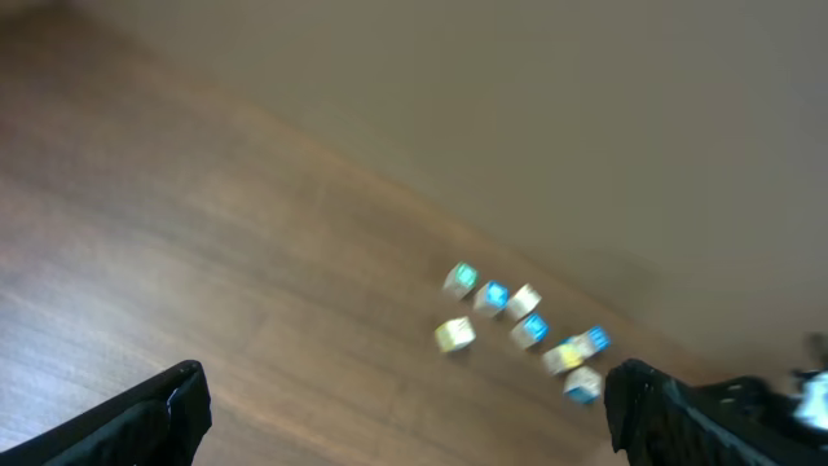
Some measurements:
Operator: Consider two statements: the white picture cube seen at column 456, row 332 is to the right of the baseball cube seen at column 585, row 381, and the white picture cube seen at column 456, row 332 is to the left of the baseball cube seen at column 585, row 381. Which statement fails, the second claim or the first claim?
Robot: the first claim
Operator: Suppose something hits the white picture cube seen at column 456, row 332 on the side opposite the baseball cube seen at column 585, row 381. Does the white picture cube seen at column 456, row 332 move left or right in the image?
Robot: right
